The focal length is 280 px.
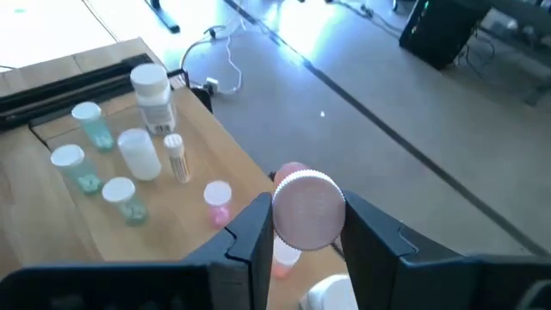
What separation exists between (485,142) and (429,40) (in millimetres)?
1022

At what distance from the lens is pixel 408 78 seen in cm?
226.2

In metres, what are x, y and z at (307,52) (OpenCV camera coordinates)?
(0.224, -0.866, 2.325)

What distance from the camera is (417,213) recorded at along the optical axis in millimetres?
1494

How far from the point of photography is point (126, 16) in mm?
2324

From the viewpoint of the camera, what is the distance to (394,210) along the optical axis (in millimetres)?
1491

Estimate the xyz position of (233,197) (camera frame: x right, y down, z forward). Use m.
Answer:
(-0.057, 0.051, 0.337)

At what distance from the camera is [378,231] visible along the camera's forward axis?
0.07m

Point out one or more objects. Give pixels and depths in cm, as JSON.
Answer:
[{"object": "white cap", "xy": [307, 207], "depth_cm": 9.5}]

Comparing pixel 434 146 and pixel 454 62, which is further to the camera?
pixel 454 62

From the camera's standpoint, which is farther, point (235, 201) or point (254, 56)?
point (254, 56)

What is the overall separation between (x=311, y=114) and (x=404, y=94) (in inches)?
32.17

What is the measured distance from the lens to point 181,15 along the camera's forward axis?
244.2 centimetres

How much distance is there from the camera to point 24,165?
484 millimetres

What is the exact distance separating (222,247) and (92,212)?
0.31 m

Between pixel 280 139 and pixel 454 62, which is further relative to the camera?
pixel 454 62

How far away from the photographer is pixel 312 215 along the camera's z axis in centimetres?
9.5

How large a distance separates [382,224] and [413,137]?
1.98 m
